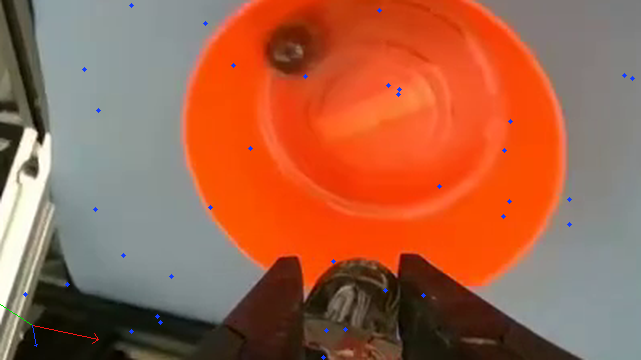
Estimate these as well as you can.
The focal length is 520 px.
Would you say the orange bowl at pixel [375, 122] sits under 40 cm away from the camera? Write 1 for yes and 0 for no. 1
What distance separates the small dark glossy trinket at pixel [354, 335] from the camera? About 9.9 cm.
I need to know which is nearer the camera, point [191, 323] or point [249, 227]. Point [249, 227].
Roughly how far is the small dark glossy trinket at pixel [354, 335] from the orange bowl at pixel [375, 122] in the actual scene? About 11.6 cm.
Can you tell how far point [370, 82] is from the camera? About 19.4 cm.
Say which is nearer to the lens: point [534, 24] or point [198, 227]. Point [534, 24].
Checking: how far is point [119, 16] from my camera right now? About 20.5 cm.
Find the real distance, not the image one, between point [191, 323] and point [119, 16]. About 16.5 cm.
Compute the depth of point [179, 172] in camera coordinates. About 23.7 cm.
